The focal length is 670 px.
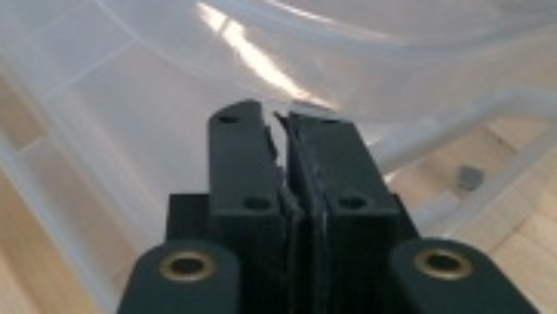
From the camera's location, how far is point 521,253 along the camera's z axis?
0.927 feet

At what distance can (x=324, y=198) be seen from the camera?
82 millimetres

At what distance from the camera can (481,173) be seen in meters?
0.30

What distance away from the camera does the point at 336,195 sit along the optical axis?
0.08m

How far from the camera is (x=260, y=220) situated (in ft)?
0.26

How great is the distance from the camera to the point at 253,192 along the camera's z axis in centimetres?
8.3

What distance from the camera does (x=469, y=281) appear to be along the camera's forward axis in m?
0.07

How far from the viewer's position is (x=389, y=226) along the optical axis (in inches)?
3.09

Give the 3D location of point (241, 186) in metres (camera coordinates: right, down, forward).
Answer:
(-0.005, 0.004, 0.084)

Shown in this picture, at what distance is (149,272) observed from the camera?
69 mm

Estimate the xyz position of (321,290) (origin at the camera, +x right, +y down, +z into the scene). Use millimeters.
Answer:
(5, 15, 80)

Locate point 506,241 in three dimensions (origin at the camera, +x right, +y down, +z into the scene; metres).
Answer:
(0.092, 0.034, 0.285)
